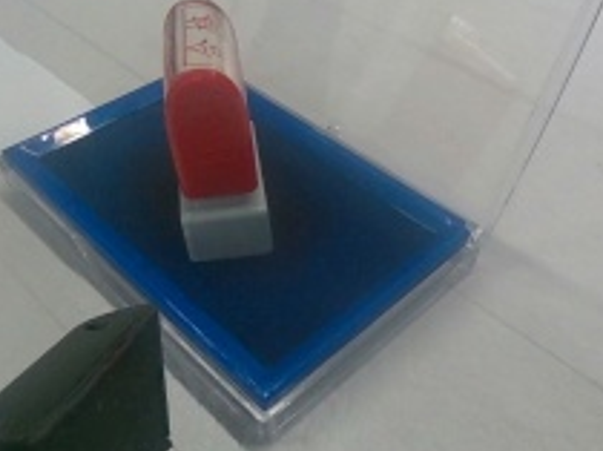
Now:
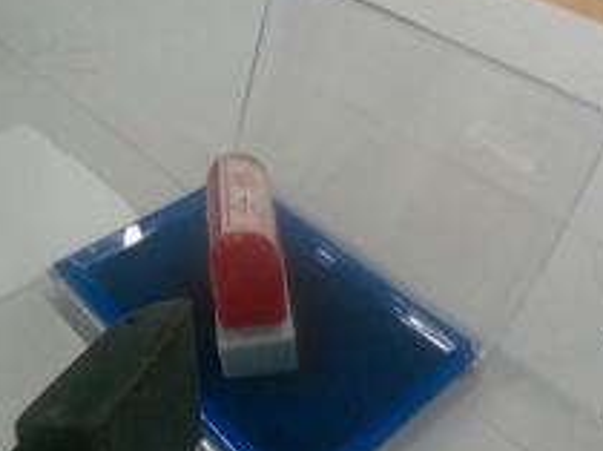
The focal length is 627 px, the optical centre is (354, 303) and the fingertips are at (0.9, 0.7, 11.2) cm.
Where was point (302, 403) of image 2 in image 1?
[278, 287]
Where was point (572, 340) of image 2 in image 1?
[573, 226]
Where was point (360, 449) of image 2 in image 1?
[342, 336]
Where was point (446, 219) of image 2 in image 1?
[433, 101]
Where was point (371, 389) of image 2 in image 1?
[354, 272]
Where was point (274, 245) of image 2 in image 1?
[242, 100]
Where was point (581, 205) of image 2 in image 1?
[571, 92]
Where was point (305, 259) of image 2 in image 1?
[280, 144]
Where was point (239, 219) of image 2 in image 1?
[199, 59]
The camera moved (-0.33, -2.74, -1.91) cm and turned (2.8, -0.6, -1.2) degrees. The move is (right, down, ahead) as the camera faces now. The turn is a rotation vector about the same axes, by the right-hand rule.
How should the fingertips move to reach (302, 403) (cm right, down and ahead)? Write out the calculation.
Same point in image 1: (278, 287)
Lens distortion: small
Corrected for the turn = (278, 287) rotated by (-2.8, 0.6, 1.2) degrees = (285, 316)
Shift in y = 316 - 403 = -87 px
Pixels from centre = 316 - 303 = 13 px
Depth = (focal length * move down - pixels from centre * move ahead) / shift = (627 * (-2.74) - 13 * (-1.91)) / (-87) = (-1717.98 - (-24.83)) / (-87) = -1693.15 / (-87) = 19.5 cm
Right of the camera = (x - centre x) * depth / focal length = (302 - 354) * 19.5 / 627 = -1.6 cm
Down from the camera = (y - centre y) * depth / focal length = (403 - 303) * 19.5 / 627 = 3.1 cm
From the fingertips = (right, down, depth) - fingertips = (-1.6, 3.1, 19.5) - (0.9, 0.7, 11.2) = (-2.5, 2.4, 8.3) cm
Between the fingers? no
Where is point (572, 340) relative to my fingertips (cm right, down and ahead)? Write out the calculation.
Same point in image 1: (573, 226)
Lens distortion: small
Corrected for the turn = (573, 226) rotated by (-2.8, 0.6, 1.2) degrees = (581, 261)
Shift in y = 261 - 340 = -79 px
Pixels from centre = 261 - 303 = -42 px
Depth = (focal length * move down - pixels from centre * move ahead) / shift = (627 * (-2.74) - (-42) * (-1.91)) / (-79) = (-1717.98 - 80.22) / (-79) = -1798.2 / (-79) = 22.8 cm
Right of the camera = (x - centre x) * depth / focal length = (572 - 354) * 22.8 / 627 = 7.9 cm
Down from the camera = (y - centre y) * depth / focal length = (340 - 303) * 22.8 / 627 = 1.3 cm
From the fingertips = (right, down, depth) - fingertips = (7.9, 1.3, 22.8) - (0.9, 0.7, 11.2) = (7.0, 0.6, 11.6) cm
Between the fingers? no
